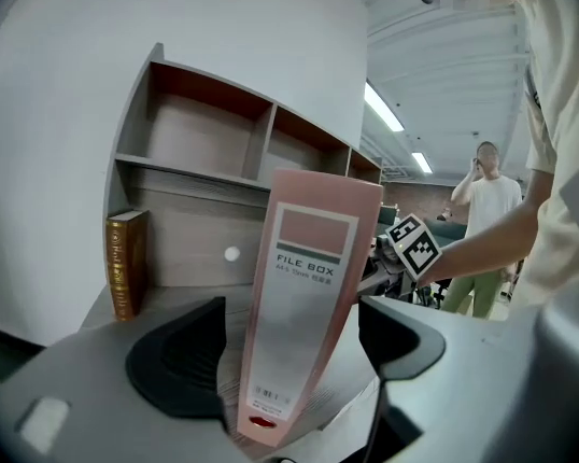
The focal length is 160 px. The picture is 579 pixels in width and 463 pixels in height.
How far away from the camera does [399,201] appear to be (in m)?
4.731

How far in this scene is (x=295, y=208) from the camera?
0.097 m

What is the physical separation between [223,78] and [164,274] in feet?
1.740

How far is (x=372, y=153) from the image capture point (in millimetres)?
3695

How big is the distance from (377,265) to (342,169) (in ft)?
1.270

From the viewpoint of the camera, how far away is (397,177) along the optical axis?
4478 millimetres

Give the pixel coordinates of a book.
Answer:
[125, 263]

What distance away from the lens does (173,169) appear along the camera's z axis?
0.269 metres

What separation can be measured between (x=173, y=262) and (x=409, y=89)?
3.030 metres

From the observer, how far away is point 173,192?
1.199 feet

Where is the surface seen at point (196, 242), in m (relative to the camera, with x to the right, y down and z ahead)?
(-0.273, 0.035, 0.439)

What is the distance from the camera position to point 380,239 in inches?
10.96

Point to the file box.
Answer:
(308, 274)

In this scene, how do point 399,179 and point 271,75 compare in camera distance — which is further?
point 399,179

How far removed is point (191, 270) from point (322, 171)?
58.4cm

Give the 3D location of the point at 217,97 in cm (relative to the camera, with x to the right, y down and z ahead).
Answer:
(-18.4, -33.9, 31.7)

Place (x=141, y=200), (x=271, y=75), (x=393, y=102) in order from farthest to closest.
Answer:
(x=393, y=102)
(x=271, y=75)
(x=141, y=200)

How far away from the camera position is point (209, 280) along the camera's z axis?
0.484 meters

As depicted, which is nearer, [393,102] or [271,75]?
[271,75]
